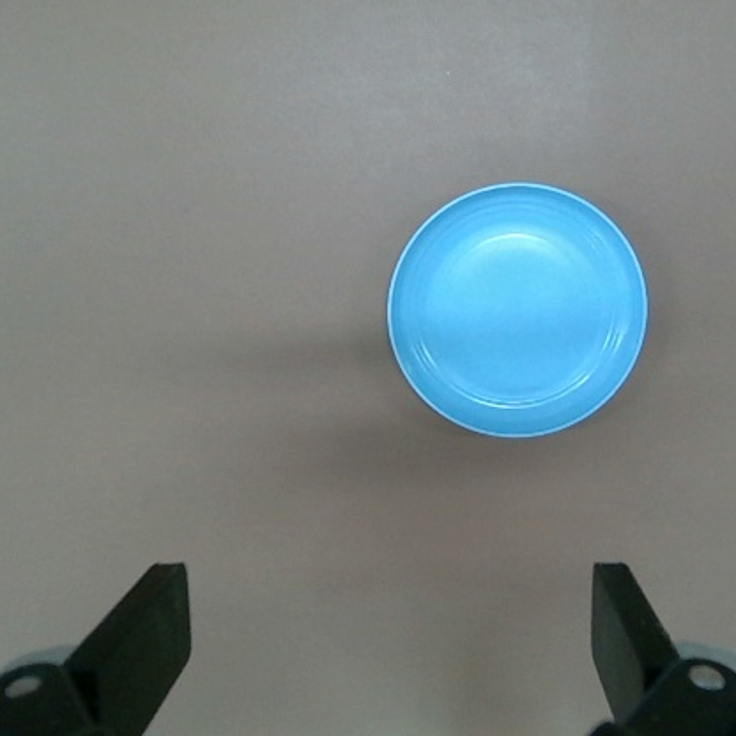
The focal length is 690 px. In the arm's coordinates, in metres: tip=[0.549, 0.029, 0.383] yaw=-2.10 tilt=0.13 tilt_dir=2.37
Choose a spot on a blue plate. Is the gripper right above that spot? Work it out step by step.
Blue plate: pixel (519, 289)
Where the gripper would land: (437, 295)
Gap right in the image: about 0.064 m
Gap up in the image: about 0.004 m
Image right, in the arm's axes = (cos(yaw), sin(yaw)) = (cos(-2.10), sin(-2.10)) = (-0.505, -0.863)
Image up, in the arm's axes = (-sin(yaw), cos(yaw)) = (0.863, -0.505)
Move = gap right * image right + gap up * image up = 0.064 * (-0.505, -0.863) + 0.004 * (0.863, -0.505) = (-0.029, -0.057) m
New position = tip + move = (0.549, 0.029) + (-0.029, -0.057) = (0.520, -0.028) m
Length of the move = sqrt((-0.029)^2 + (-0.057)^2) = 0.064 m
Lined up (within 0.02 m)? 0.064 >= 0.02, so no
